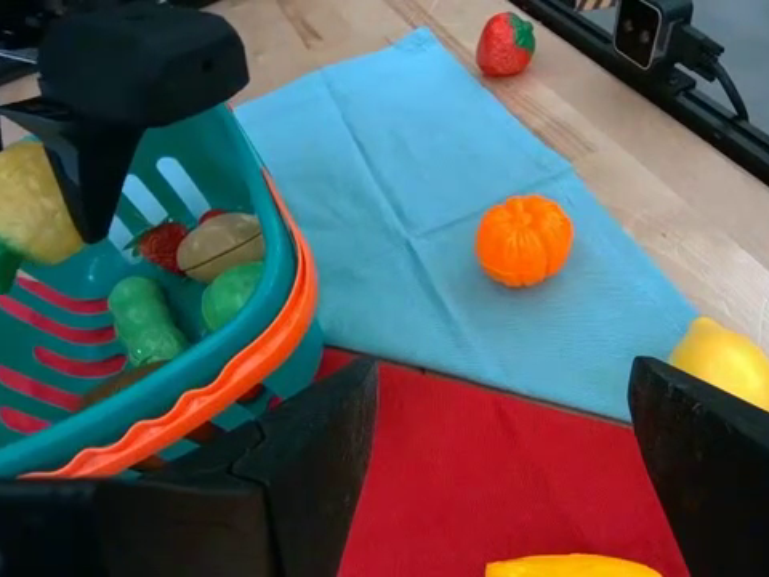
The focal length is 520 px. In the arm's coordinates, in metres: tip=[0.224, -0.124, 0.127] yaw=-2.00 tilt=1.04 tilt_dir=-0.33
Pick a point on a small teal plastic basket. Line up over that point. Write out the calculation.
Small teal plastic basket: at (32, 350)
Where the gripper would land: (538, 544)
Error right in the picture ≈ -0.257 m
Error up in the picture ≈ 0.095 m
Picture right, in the arm's axes = (cos(yaw), sin(yaw)) = (cos(-2.00), sin(-2.00)) = (-0.416, -0.909)
Picture up, in the arm's axes = (-sin(yaw), cos(yaw)) = (0.909, -0.416)
Move = error right × picture right + error up × picture up = -0.257 × (-0.416, -0.909) + 0.095 × (0.909, -0.416) = (0.193, 0.194) m
New position = tip + move = (0.224, -0.124) + (0.193, 0.194) = (0.417, 0.070) m
Distance to move = √(0.193² + 0.194²) = 0.274 m
Lined up to begin with (within 0.02 m)? 0.274 ≥ 0.02, so no
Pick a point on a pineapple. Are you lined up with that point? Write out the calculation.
Pineapple: at (12, 207)
Where the gripper would land: (538, 544)
Error right in the picture ≈ -0.204 m
Error up in the picture ≈ 0.110 m
Picture right, in the arm's axes = (cos(yaw), sin(yaw)) = (cos(-2.00), sin(-2.00)) = (-0.416, -0.909)
Picture up, in the arm's axes = (-sin(yaw), cos(yaw)) = (0.909, -0.416)
Move = error right × picture right + error up × picture up = -0.204 × (-0.416, -0.909) + 0.110 × (0.909, -0.416) = (0.185, 0.140) m
New position = tip + move = (0.224, -0.124) + (0.185, 0.140) = (0.409, 0.016) m
Distance to move = √(0.185² + 0.140²) = 0.232 m
Lined up (within 0.02 m)? 0.232 ≥ 0.02, so no
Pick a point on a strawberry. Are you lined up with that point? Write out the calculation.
Strawberry: at (507, 45)
Where the gripper would land: (538, 544)
Error right in the picture ≈ 0.009 m (measured in the arm's xy plane; from this camera angle, the point appears left of the landing spot)
Error up in the picture ≈ 0.338 m
Picture right, in the arm's axes = (cos(yaw), sin(yaw)) = (cos(-2.00), sin(-2.00)) = (-0.416, -0.909)
Picture up, in the arm's axes = (-sin(yaw), cos(yaw)) = (0.909, -0.416)
Move = error right × picture right + error up × picture up = 0.009 × (-0.416, -0.909) + 0.338 × (0.909, -0.416) = (0.303, -0.149) m
New position = tip + move = (0.224, -0.124) + (0.303, -0.149) = (0.527, -0.273) m
Distance to move = √(0.303² + (-0.149)²) = 0.338 m
Lined up (within 0.02 m)? 0.338 ≥ 0.02, so no
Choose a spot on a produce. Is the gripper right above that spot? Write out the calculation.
Produce: at (154, 342)
Where the gripper would land: (538, 544)
Error right in the picture ≈ -0.193 m
Error up in the picture ≈ 0.100 m
Picture right, in the arm's axes = (cos(yaw), sin(yaw)) = (cos(-2.00), sin(-2.00)) = (-0.416, -0.909)
Picture up, in the arm's axes = (-sin(yaw), cos(yaw)) = (0.909, -0.416)
Move = error right × picture right + error up × picture up = -0.193 × (-0.416, -0.909) + 0.100 × (0.909, -0.416) = (0.171, 0.134) m
New position = tip + move = (0.224, -0.124) + (0.171, 0.134) = (0.395, 0.010) m
Distance to move = √(0.171² + 0.134²) = 0.217 m
Lined up (within 0.02 m)? 0.217 ≥ 0.02, so no
